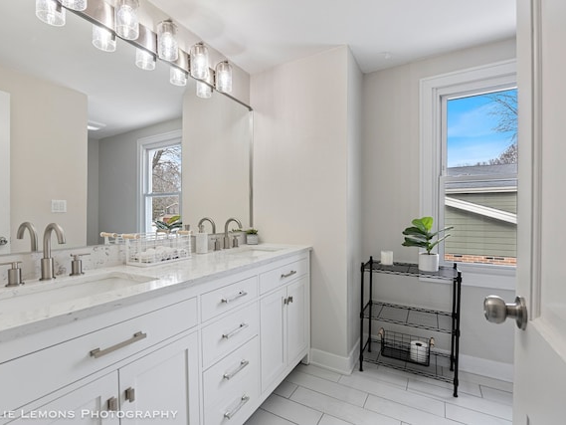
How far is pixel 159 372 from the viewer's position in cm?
103

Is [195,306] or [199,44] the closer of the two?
[195,306]

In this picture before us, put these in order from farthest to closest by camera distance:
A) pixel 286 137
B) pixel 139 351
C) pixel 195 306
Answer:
pixel 286 137
pixel 195 306
pixel 139 351

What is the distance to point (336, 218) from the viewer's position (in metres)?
2.19

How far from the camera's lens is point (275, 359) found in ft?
5.85

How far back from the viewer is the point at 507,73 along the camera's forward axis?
2133 millimetres

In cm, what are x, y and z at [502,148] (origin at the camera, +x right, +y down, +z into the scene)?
(167, -48, 222)

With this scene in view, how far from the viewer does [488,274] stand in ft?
7.22

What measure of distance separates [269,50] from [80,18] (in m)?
1.27

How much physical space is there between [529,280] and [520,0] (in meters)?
0.61

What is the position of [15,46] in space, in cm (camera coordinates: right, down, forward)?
(-112, -69, 115)

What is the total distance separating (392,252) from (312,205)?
753 mm

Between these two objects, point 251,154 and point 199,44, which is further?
point 251,154

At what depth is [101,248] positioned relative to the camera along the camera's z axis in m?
1.45

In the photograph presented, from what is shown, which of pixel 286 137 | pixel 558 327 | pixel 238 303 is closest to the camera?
pixel 558 327

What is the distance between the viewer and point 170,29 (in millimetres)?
1666

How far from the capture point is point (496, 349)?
7.10 feet

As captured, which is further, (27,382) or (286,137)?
(286,137)

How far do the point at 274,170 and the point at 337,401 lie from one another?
1737mm

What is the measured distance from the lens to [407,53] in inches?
90.1

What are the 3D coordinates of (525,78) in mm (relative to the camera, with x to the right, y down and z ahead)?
(516, -286, 623)

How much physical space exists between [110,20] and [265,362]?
80.9 inches

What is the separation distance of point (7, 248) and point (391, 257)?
7.54 feet
